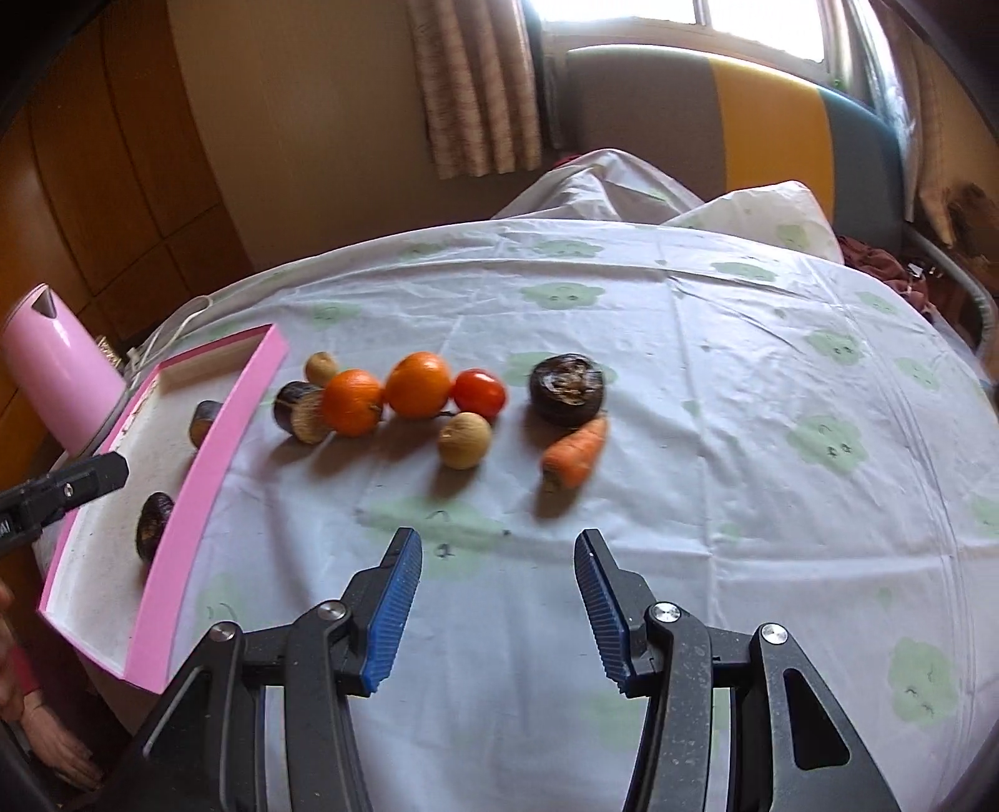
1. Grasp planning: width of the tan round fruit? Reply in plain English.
About 2.5 cm across.
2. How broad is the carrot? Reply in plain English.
Approximately 2.0 cm.
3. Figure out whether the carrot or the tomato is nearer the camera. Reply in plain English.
The carrot.
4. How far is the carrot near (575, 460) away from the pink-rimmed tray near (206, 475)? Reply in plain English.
Around 21.9 cm, point to point.
